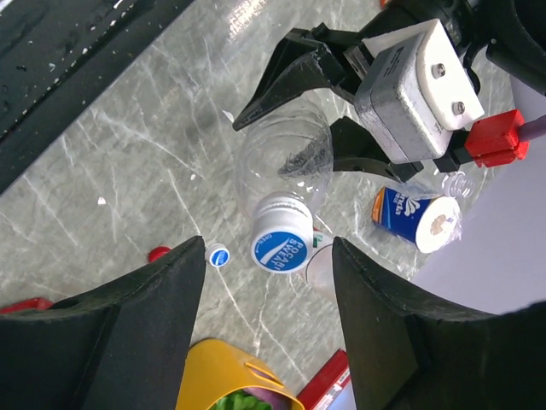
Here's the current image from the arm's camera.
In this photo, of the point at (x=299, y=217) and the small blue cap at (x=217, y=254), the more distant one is the small blue cap at (x=217, y=254).
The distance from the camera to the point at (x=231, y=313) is 0.530 metres.
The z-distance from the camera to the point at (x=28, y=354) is 0.050 metres.
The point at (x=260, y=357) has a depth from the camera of 0.602 metres.
